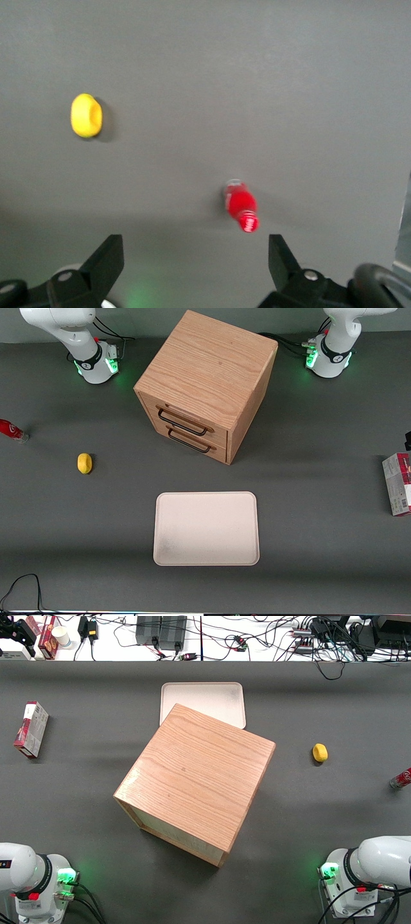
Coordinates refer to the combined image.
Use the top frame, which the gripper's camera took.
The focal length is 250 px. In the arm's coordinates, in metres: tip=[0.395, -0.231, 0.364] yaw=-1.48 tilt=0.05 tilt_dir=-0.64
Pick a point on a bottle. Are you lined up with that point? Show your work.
Bottle: at (241, 206)
Where the gripper would land: (199, 163)
Gap right in the picture ≈ 0.066 m
Gap up in the picture ≈ -0.049 m
Picture right, in the arm's axes = (cos(yaw), sin(yaw)) = (cos(-1.48), sin(-1.48)) = (0.091, -0.996)
Picture up, in the arm's axes = (-sin(yaw), cos(yaw)) = (0.996, 0.091)
Move = gap right * picture right + gap up * picture up = 0.066 * (0.091, -0.996) + (-0.049) * (0.996, 0.091) = (-0.043, -0.070) m
Goal = tip + move = (0.395, -0.231) + (-0.043, -0.070) = (0.352, -0.301) m
Distance to move = sqrt((-0.043)^2 + (-0.070)^2) = 0.082 m
Lined up (within 0.02 m)? 0.082 >= 0.02, so no
